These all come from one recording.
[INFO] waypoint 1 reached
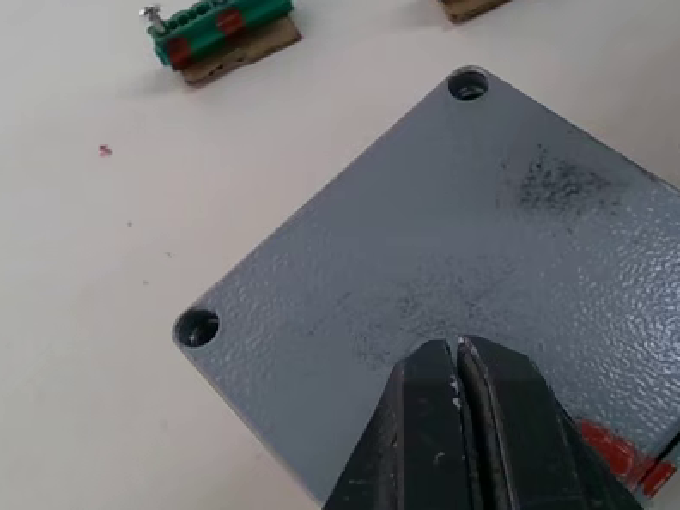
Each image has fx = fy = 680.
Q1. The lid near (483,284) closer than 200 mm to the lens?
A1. yep

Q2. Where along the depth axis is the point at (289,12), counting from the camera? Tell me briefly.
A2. The depth is 227 mm.

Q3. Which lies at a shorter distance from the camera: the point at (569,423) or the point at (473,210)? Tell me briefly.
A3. That would be the point at (569,423).

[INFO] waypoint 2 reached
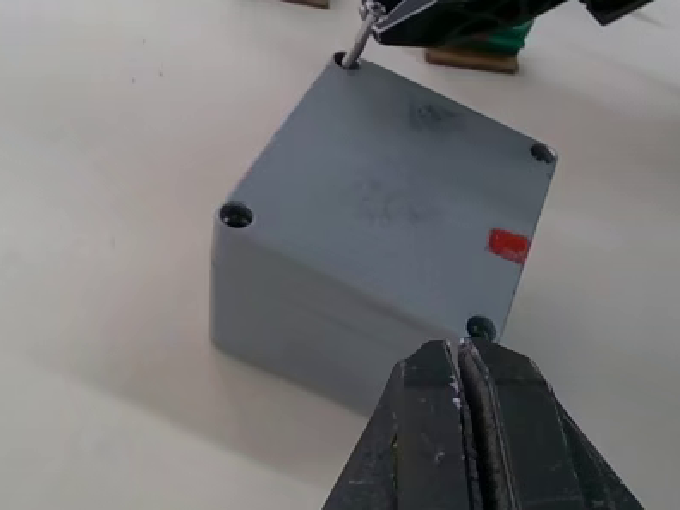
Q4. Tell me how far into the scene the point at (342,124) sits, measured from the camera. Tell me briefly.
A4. Maybe 174 mm.

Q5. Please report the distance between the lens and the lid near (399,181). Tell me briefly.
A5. That's 166 mm.

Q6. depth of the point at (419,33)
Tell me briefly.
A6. It's about 191 mm away.

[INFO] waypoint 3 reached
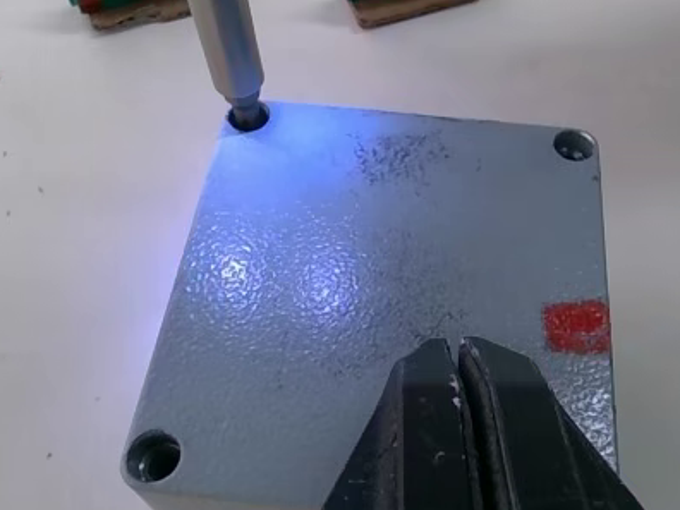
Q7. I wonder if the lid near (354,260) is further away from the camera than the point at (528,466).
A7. yep

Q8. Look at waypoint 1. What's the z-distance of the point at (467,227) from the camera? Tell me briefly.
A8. Looks like 114 mm.

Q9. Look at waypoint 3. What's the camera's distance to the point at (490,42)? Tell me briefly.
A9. I'd say 215 mm.

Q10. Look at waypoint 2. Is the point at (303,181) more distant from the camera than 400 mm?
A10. nope

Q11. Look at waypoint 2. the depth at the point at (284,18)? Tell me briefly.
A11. Around 283 mm.

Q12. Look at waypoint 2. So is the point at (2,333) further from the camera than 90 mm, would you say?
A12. yep

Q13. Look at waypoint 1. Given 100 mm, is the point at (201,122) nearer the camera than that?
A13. nope

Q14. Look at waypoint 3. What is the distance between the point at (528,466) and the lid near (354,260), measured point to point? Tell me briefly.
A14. I get 54 mm.

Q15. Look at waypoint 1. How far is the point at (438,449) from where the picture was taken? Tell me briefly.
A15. It's roughly 67 mm from the lens.

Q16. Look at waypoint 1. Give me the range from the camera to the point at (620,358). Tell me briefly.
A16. Roughly 97 mm.

